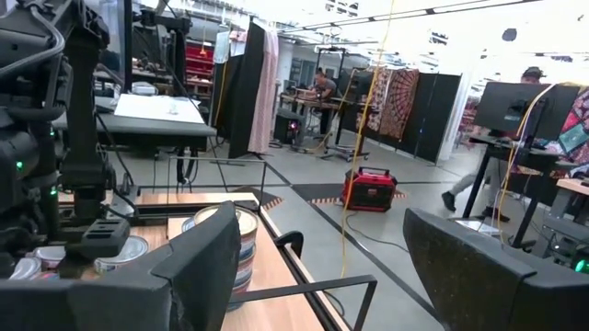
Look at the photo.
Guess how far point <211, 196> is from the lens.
0.85 metres.

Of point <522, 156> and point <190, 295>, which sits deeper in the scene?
Point <522, 156>.

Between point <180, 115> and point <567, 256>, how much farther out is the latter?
0.99 metres.

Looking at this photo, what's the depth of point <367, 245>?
2.43 metres.

